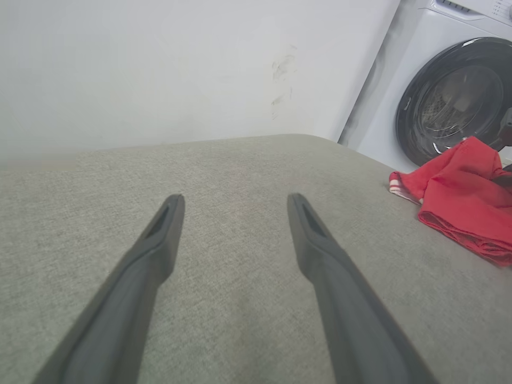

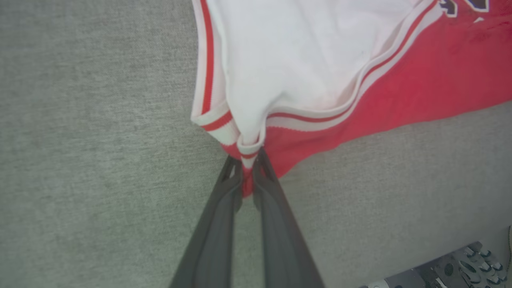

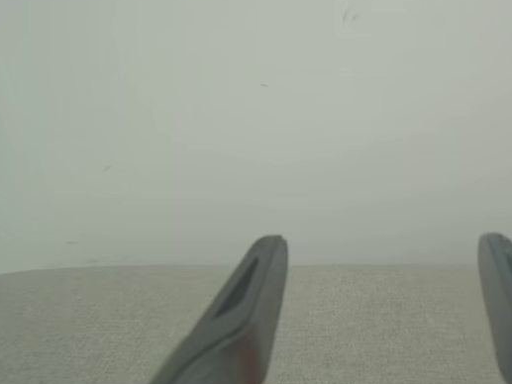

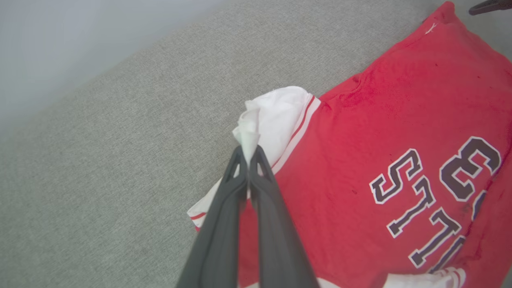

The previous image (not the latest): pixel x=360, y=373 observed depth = 13.2 in
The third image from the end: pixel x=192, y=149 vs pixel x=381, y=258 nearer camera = pixel x=192, y=149
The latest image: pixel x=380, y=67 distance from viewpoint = 9.3 in
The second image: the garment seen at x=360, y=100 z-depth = 4.6 in
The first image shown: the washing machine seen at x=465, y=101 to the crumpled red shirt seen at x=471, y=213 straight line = 28.0 in
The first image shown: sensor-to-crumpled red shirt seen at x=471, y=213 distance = 13.0 in
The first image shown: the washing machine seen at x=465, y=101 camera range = 32.5 in
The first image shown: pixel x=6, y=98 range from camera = 13.5 in
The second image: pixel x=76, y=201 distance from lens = 4.0 in
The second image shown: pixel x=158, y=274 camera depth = 4.3 in
